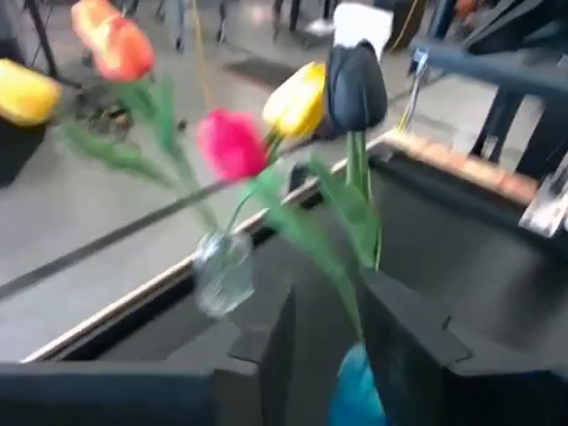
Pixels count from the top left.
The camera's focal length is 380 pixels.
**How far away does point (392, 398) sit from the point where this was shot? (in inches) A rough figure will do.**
approximately 3 inches

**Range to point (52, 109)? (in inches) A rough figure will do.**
approximately 11 inches

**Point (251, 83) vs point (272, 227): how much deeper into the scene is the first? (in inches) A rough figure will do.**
approximately 105 inches

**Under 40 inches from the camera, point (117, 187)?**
no

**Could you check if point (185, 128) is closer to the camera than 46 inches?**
no

